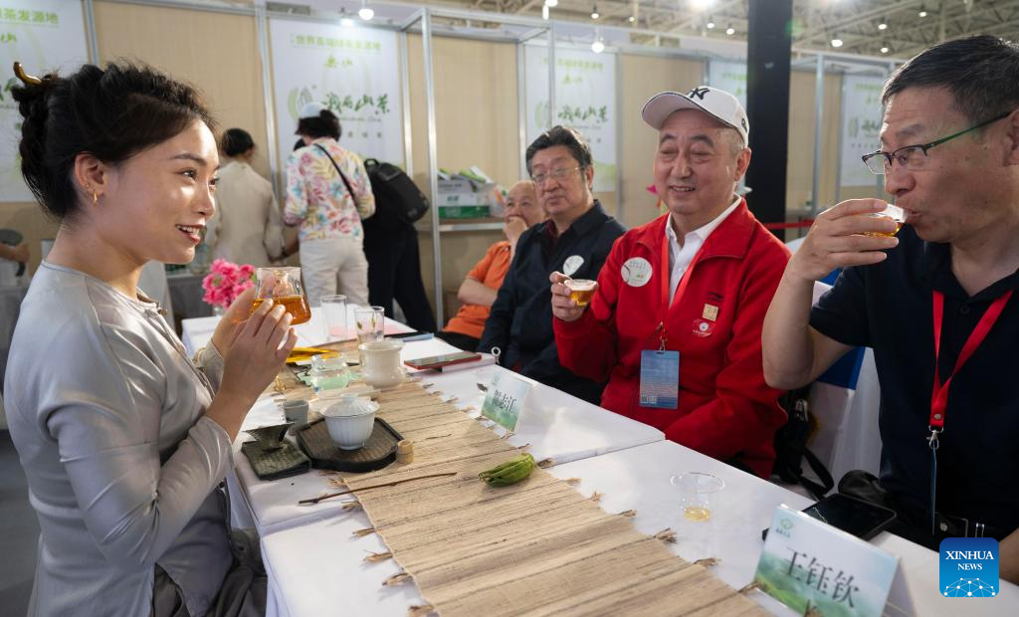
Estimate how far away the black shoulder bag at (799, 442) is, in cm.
180.2
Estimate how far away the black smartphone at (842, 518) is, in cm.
99.3
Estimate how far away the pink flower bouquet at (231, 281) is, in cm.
239.3
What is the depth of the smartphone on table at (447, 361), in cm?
197.6
